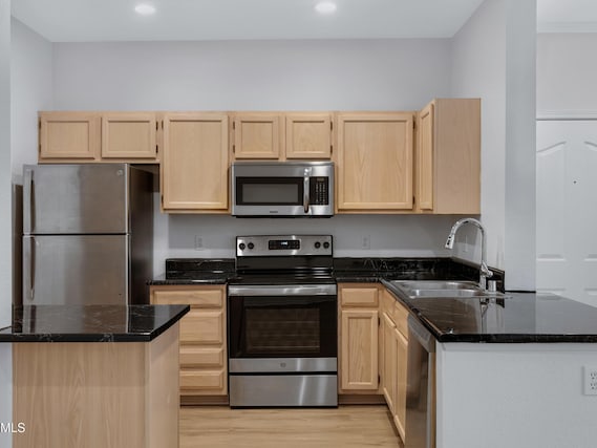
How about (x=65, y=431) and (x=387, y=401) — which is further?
(x=387, y=401)

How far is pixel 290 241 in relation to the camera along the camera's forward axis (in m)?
3.90

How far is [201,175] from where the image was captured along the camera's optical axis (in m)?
3.59

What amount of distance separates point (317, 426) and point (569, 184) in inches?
99.3

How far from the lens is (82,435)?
1691 mm

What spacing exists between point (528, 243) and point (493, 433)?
130 cm

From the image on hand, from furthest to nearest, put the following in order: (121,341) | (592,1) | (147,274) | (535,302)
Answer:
1. (147,274)
2. (592,1)
3. (535,302)
4. (121,341)

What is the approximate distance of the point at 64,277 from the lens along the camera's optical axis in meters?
3.23

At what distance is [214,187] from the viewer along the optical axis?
360cm

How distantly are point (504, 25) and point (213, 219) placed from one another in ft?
8.06

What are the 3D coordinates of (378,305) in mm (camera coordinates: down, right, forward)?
(575, 559, 3431)

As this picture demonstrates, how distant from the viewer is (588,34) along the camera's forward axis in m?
3.59

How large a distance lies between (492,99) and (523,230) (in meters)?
0.80

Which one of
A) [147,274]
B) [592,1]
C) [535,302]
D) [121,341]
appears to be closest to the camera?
[121,341]

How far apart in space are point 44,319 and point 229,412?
182 centimetres

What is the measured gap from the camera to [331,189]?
3.55 metres

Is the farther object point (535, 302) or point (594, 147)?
point (594, 147)

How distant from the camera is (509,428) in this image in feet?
5.77

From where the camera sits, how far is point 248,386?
3.38 metres

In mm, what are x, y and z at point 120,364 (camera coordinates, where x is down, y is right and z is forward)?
(494, -627, 1695)

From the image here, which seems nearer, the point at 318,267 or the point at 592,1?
the point at 592,1

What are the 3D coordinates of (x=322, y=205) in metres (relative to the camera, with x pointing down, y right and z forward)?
(-0.14, 0.18, 3.56)

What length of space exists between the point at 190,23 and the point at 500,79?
85.1 inches
